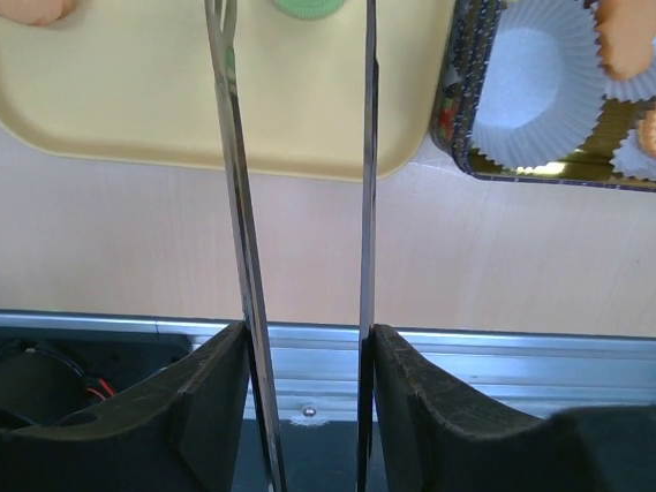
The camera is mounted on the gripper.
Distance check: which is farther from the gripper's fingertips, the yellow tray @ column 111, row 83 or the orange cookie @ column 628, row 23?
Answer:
the orange cookie
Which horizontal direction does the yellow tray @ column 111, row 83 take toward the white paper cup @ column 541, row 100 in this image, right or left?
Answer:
right
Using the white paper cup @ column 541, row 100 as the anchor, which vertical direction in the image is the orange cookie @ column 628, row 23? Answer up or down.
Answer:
up
